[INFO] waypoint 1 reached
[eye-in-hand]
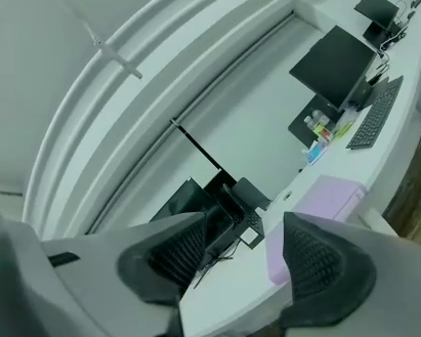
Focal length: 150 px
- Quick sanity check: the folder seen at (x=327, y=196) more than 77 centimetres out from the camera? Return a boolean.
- false
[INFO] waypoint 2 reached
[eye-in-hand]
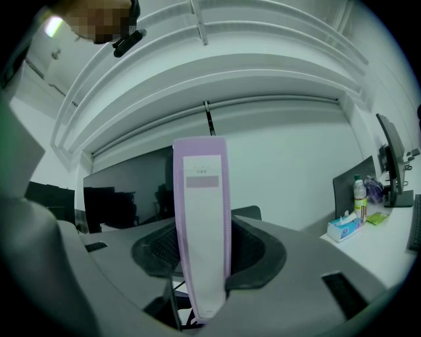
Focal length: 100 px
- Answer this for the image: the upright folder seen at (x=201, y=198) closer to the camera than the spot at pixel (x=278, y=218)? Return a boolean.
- true
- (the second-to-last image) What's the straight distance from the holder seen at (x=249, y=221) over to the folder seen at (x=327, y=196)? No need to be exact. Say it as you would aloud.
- thirty-nine centimetres
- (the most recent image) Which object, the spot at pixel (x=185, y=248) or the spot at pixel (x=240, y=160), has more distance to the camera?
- the spot at pixel (x=240, y=160)
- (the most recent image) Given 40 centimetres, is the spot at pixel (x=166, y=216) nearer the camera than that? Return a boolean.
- true
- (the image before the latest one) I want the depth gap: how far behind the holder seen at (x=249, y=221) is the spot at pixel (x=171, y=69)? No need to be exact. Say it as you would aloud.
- forty-one centimetres
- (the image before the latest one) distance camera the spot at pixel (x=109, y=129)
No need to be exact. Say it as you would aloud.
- one hundred twenty centimetres
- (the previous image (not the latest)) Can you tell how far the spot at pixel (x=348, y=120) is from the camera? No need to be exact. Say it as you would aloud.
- sixty-two centimetres
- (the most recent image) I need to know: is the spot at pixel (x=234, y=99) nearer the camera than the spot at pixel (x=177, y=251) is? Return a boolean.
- false
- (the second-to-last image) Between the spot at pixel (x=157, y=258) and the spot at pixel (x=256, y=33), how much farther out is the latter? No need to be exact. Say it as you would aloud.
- ninety-six centimetres
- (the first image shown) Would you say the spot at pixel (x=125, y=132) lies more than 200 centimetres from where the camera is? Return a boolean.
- false
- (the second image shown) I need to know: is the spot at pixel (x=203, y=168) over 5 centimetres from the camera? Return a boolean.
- true
